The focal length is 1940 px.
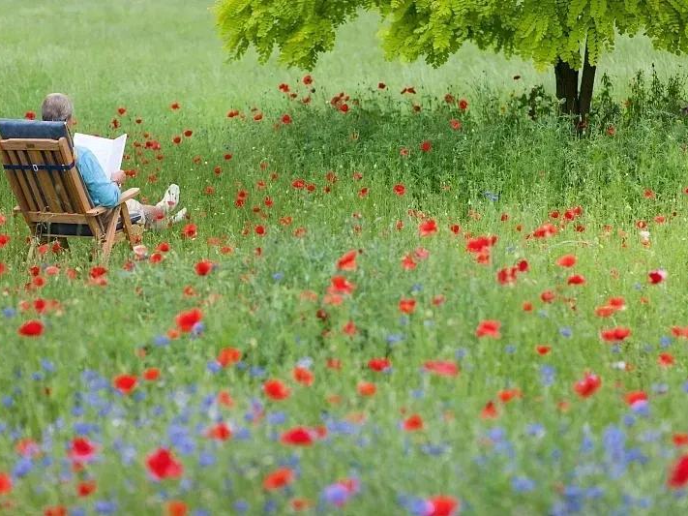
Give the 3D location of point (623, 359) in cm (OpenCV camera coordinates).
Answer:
(124, 45, 866)

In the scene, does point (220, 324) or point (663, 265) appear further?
point (663, 265)

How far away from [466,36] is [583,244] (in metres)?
3.96

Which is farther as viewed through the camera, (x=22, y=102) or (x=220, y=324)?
(x=22, y=102)

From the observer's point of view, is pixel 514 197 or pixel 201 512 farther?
pixel 514 197

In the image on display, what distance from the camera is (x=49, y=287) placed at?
34.2 feet

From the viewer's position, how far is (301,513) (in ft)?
18.0

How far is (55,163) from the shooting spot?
12168 millimetres

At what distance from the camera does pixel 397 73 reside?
3032 cm

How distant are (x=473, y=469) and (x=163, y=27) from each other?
40.4 m

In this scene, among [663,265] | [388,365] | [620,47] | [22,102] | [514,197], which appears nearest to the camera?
[388,365]

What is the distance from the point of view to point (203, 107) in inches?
995

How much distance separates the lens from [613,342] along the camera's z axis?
8.73 metres

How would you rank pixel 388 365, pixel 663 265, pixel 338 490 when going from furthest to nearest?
1. pixel 663 265
2. pixel 388 365
3. pixel 338 490

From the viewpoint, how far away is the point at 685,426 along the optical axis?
22.0 feet

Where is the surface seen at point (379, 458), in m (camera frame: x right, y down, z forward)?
(0.11, 0.59, 5.76)

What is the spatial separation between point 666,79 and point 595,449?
19.1m

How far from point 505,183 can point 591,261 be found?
4428 millimetres

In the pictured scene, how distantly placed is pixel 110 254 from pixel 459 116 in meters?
6.08

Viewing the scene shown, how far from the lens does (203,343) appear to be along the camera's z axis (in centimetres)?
843

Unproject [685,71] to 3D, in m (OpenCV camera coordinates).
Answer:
(4.41, -2.41, 25.16)

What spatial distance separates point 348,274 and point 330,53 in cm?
2553

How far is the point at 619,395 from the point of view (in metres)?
7.54
